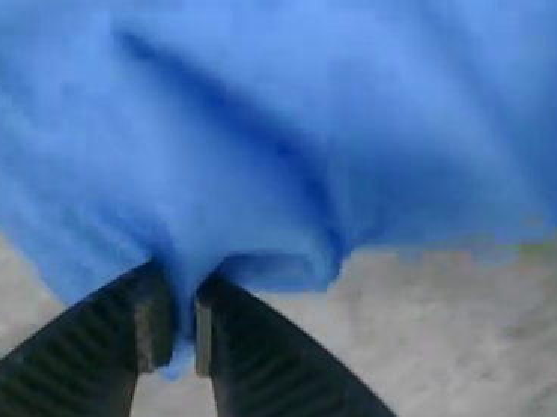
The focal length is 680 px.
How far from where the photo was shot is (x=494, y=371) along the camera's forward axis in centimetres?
17.1

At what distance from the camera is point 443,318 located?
16.2cm

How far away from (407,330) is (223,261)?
54 millimetres

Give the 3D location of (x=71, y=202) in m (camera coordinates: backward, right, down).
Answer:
(-0.127, -0.039, -0.001)

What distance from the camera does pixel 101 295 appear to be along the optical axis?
113mm

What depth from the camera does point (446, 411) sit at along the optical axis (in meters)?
0.18

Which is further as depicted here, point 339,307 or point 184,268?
point 339,307

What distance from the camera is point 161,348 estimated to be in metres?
0.12

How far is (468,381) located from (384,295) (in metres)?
0.03

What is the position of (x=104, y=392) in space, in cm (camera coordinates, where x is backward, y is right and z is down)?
(-9.5, -2.4, 2.5)

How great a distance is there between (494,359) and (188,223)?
85 mm

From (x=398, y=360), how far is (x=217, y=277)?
0.06 meters

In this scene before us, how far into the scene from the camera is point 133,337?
0.11 metres

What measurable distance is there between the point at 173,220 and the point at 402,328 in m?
0.07

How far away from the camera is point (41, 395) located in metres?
0.09

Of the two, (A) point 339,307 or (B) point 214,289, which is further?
(A) point 339,307

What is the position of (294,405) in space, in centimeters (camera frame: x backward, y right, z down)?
(-9.4, 0.2, 2.6)

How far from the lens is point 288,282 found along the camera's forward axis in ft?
0.45

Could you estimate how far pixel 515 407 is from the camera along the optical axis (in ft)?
0.58

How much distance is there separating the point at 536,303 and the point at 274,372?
0.270 ft
